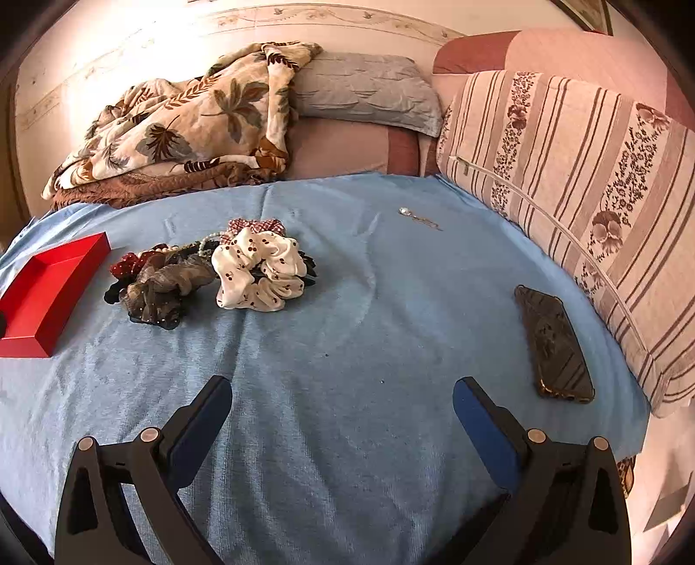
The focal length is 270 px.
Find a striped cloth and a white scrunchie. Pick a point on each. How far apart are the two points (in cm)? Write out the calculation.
Striped cloth: at (527, 163), depth ≈ 33.7 cm
White scrunchie: at (283, 265), depth ≈ 23.2 cm
Difference across the image ≈ 42.8 cm
Depth difference = 33.7 − 23.2 = 10.5 cm
Straight-line distance = √(difference across the image² + depth difference²) = √(42.8² + 10.5²) = 44.1 cm
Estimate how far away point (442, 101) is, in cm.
52.5
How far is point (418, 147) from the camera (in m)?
0.62
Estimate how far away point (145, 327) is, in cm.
21.7
